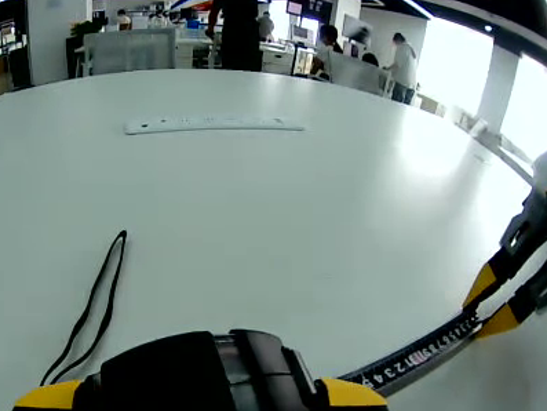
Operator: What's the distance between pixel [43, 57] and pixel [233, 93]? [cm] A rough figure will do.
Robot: 513 cm.
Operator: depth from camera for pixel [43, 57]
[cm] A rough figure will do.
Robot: 334 cm.
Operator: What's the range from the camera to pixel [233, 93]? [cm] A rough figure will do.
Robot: 65 cm.
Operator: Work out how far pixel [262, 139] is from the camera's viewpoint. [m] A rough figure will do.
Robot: 0.42 m.
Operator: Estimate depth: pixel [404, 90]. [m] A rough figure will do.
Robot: 3.92 m.
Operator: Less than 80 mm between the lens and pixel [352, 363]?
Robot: Nope.
